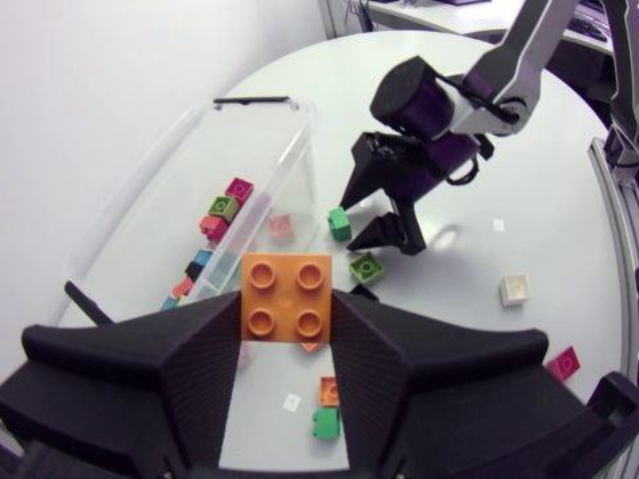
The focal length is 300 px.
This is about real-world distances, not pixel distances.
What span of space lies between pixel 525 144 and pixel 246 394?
0.579m

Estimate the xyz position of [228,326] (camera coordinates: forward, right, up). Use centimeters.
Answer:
(8.2, -2.6, -2.6)

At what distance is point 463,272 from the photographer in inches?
13.41

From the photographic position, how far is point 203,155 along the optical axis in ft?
1.229

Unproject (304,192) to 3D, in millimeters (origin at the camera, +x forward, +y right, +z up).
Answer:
(332, -17, 52)

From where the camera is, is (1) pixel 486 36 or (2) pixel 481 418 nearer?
(2) pixel 481 418

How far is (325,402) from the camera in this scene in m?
0.273

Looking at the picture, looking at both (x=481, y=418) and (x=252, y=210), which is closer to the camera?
(x=481, y=418)

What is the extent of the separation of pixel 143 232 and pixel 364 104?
47.7 centimetres

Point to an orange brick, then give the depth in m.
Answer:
(286, 285), 0.102 m

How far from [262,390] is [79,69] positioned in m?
0.595

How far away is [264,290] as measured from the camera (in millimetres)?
101

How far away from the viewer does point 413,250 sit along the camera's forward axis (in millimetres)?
305

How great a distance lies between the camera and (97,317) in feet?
0.593

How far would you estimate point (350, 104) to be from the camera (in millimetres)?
574

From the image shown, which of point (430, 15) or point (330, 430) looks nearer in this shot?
point (330, 430)

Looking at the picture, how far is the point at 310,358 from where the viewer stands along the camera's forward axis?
1.049 ft

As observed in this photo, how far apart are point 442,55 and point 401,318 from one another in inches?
32.72
